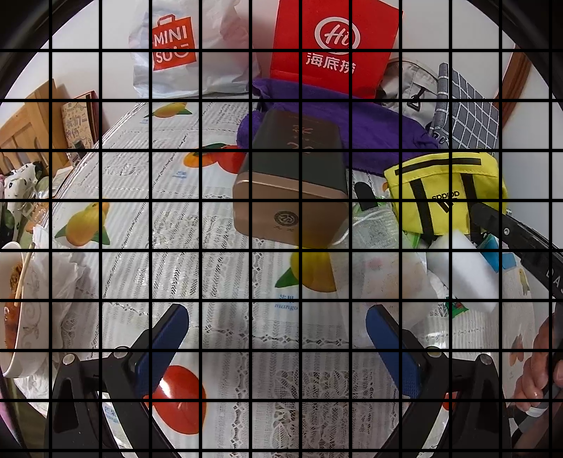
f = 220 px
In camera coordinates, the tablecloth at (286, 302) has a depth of 15.7 centimetres.
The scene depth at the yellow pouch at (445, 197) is 13.4 centimetres.
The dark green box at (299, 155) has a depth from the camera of 15.1 centimetres.
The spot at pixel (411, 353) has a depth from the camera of 6.4 centimetres.
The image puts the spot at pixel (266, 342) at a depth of 14.1 centimetres.
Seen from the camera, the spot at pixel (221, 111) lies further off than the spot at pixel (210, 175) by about 7.9 centimetres.
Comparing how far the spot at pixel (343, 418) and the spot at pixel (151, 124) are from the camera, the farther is the spot at pixel (151, 124).
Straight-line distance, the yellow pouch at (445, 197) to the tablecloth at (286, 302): 15.5 centimetres.
